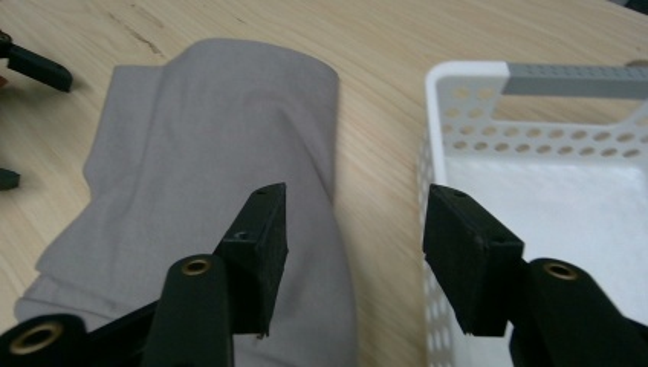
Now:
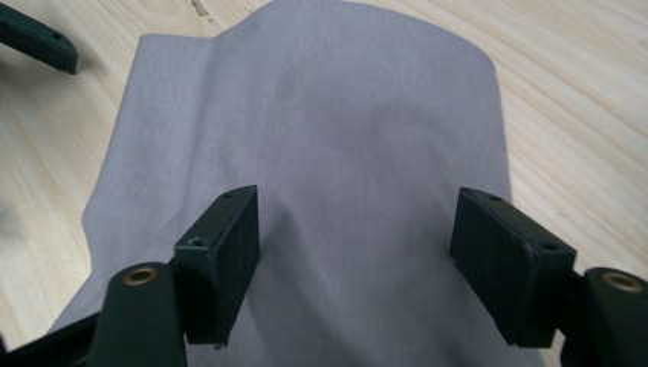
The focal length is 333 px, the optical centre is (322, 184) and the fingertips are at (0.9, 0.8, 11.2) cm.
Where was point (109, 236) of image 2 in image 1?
[101, 176]
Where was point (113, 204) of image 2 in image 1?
[102, 160]
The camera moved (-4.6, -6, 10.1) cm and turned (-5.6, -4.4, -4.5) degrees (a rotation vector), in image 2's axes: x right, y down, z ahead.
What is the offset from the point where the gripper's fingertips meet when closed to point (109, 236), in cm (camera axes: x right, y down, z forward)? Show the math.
Match in image 1: (101, 176)
Lens distortion: small
Without the rotation = (101, 176) rotated by (5.6, 4.4, 4.5) degrees = (137, 129)
Parallax in y = 129 − 236 = -107 px
Pixels from centre = 129 − 184 = -55 px
Depth = (focal length × move down − pixels from centre × move ahead) / parallax = (333 × (-6) − (-55) × 10.1) / (-107) = (-1998 − (-555.5)) / (-107) = -1442.5 / (-107) = 13.5 cm
Right of the camera = (x − centre x) × depth / focal length = (109 − 322) × 13.5 / 333 = -8.6 cm
Down from the camera = (y − centre y) × depth / focal length = (236 − 184) × 13.5 / 333 = 2.1 cm
Offset = (right, down, depth) − fingertips = (-8.6, 2.1, 13.5) − (0.9, 0.8, 11.2) = (-9.5, 1.3, 2.3) cm
Would closing now pinch that exact spot? no
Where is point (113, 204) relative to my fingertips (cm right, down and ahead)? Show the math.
Match in image 1: (102, 160)
Lens distortion: small
Without the rotation = (102, 160) rotated by (5.6, 4.4, 4.5) degrees = (138, 113)
Parallax in y = 113 − 204 = -91 px
Pixels from centre = 113 − 184 = -71 px
Depth = (focal length × move down − pixels from centre × move ahead) / parallax = (333 × (-6) − (-71) × 10.1) / (-91) = (-1998 − (-717.1)) / (-91) = -1280.9 / (-91) = 14.1 cm
Right of the camera = (x − centre x) × depth / focal length = (113 − 322) × 14.1 / 333 = -8.8 cm
Down from the camera = (y − centre y) × depth / focal length = (204 − 184) × 14.1 / 333 = 0.8 cm
Offset = (right, down, depth) − fingertips = (-8.8, 0.8, 14.1) − (0.9, 0.8, 11.2) = (-9.7, 0.0, 2.9) cm
Would closing now pinch that exact spot? no
